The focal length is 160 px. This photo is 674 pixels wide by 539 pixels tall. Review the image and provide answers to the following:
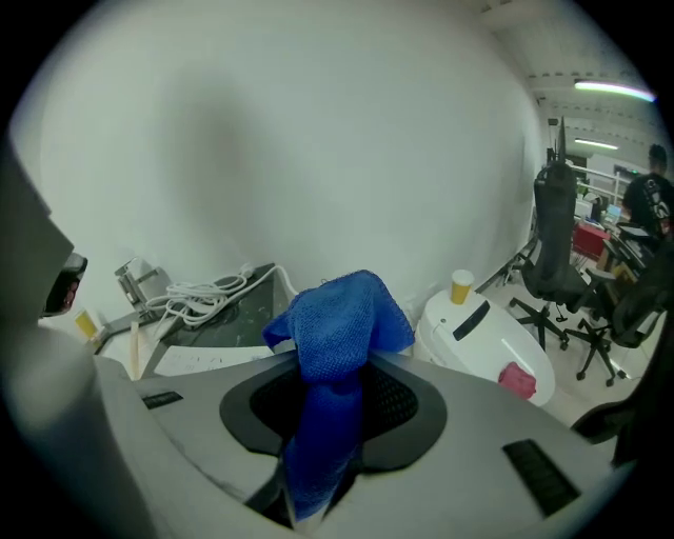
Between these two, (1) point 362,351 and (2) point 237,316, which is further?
(2) point 237,316

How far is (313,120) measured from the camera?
40.0cm

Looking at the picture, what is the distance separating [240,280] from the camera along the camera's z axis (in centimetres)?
41.3

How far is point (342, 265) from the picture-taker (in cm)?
60.9

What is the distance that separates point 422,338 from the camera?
0.635m

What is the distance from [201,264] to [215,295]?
9.03 inches

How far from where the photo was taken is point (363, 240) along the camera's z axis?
1.980 feet

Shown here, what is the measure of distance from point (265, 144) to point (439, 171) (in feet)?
2.393

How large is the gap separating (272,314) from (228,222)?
35.1 centimetres

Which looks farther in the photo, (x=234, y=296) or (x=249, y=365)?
(x=234, y=296)

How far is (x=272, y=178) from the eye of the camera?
42.9cm

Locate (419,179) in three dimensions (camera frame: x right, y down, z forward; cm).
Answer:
(35.3, -37.6, 58.4)

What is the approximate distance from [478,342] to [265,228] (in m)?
0.866

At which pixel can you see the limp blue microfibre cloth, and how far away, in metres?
(337,336), 0.082 metres

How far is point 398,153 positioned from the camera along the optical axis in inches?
20.46

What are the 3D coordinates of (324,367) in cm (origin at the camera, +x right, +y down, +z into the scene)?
(-0.6, 5.3, 7.6)

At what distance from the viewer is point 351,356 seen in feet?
0.261
